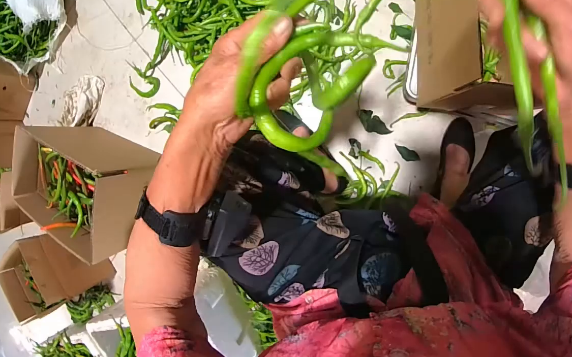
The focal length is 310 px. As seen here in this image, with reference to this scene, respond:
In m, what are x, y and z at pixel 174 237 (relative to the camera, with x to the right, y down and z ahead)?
(-0.104, 0.056, 0.275)

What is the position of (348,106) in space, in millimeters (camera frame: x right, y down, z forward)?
(145, -166, 703)

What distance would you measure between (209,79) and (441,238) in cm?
36.2

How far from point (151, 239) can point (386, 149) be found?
57.9cm

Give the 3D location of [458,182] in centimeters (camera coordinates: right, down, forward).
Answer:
(36.1, 1.5, 59.1)

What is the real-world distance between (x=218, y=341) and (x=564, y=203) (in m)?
0.676

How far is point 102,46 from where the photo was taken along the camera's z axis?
84.0 cm

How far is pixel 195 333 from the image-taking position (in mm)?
294

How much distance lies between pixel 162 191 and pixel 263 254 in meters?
0.166

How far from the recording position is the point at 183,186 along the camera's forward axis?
0.873ft

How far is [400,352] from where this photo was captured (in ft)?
0.673

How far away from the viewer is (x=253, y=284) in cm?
42.3

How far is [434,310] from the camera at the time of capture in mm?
276

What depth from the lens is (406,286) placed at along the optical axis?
13.68 inches

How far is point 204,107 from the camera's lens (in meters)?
0.239

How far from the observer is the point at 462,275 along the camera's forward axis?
34.8 cm
